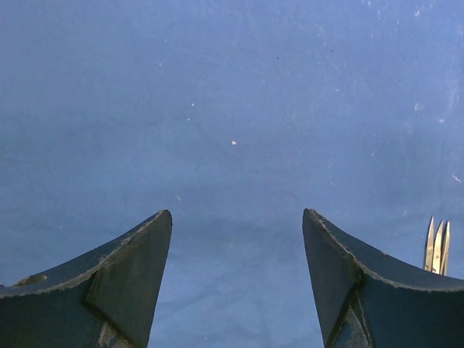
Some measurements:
Which way should the end effector shift to line up with the tweezers at (437, 247), left or right?

right

Tell me the along-axis distance from the gripper's tips to the tweezers at (437, 247).

8.8 centimeters

